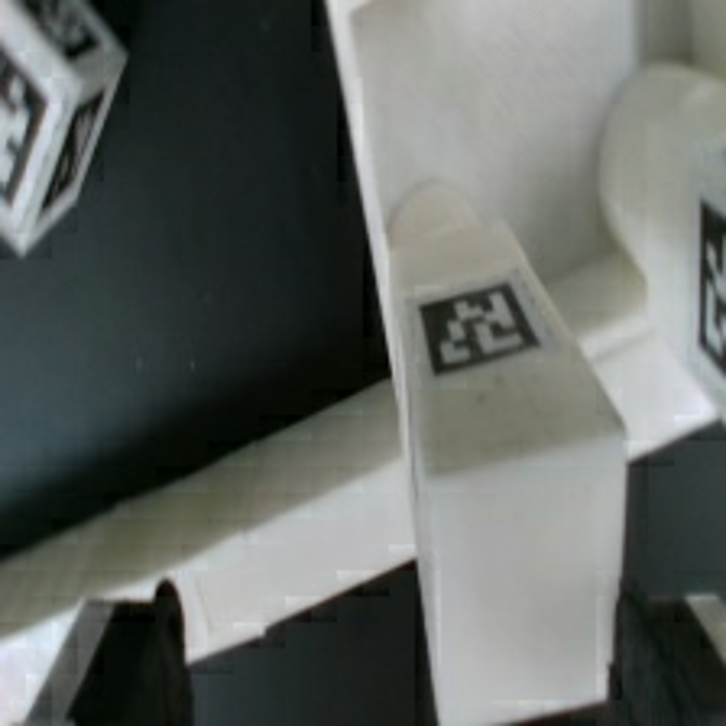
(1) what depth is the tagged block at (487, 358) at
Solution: About 3.7 in.
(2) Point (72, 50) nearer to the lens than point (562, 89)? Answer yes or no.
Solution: Yes.
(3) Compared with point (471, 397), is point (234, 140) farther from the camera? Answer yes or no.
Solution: Yes.
